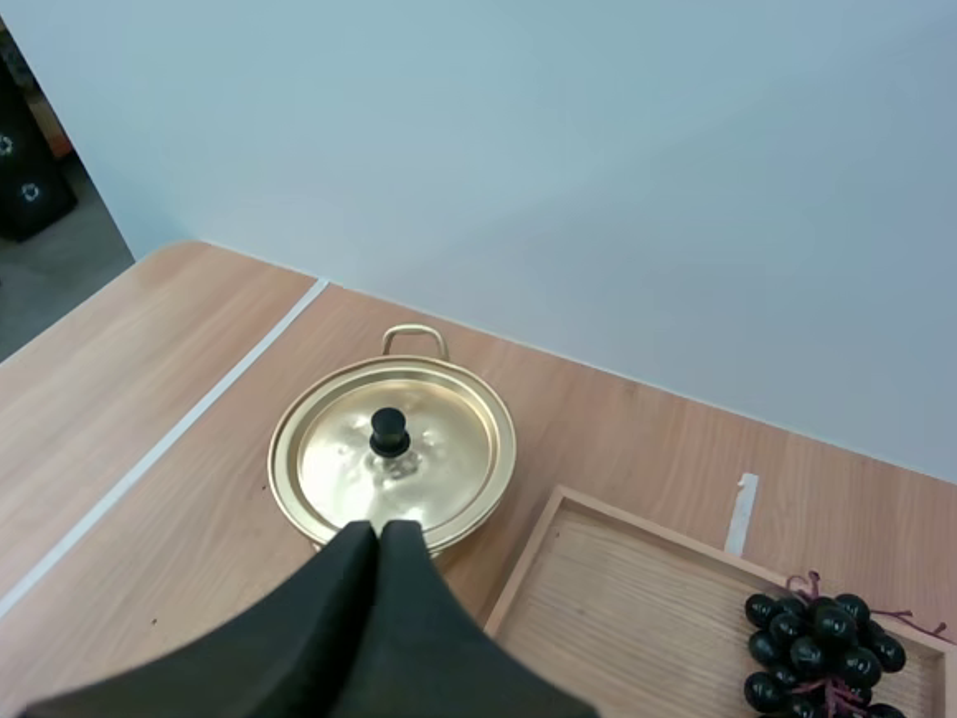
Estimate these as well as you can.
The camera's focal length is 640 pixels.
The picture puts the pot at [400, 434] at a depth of 42.3 cm.
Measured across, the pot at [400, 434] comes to 16.7 cm.
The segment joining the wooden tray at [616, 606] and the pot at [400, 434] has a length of 18.5 cm.
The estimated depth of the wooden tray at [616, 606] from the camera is 42.7 cm.
